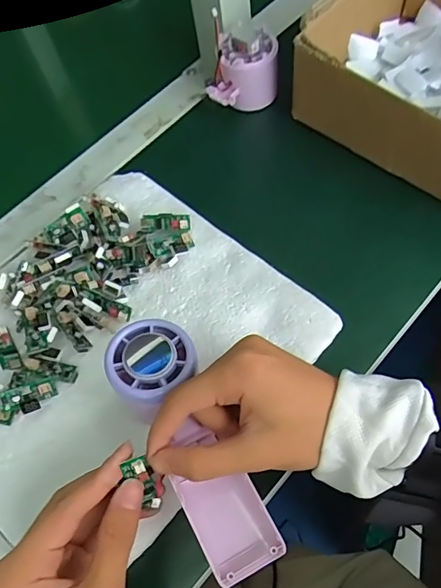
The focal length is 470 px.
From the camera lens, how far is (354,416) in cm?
25.4

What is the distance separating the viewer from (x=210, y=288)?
1.261 feet

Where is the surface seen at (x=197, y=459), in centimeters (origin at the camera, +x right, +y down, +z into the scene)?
(-1.3, 9.4, 25.5)

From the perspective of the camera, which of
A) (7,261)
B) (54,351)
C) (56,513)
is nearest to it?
(56,513)

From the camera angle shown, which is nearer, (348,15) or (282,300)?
(282,300)

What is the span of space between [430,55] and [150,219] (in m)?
0.31

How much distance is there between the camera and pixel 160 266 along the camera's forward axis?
391 mm

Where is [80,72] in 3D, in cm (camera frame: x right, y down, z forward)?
(-22.1, -34.8, 86.8)

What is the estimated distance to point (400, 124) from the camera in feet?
1.29

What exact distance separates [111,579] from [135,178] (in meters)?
0.33

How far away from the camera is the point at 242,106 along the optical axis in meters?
0.49

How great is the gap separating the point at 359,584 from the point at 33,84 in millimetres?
899

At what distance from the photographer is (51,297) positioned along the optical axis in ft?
1.22

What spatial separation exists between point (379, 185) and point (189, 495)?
1.054ft

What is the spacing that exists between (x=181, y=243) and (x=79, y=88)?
0.61 m

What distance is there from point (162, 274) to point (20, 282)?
10.5cm

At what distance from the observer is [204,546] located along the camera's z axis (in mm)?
255

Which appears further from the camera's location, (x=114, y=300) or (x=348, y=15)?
(x=348, y=15)

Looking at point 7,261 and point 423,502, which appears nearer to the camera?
point 423,502

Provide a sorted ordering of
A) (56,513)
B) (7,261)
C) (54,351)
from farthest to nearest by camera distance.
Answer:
(7,261) > (54,351) > (56,513)

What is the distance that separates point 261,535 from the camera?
256 millimetres

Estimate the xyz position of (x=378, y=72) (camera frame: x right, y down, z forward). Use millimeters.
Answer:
(152, -204, 475)

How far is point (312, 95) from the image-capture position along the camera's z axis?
0.44 m
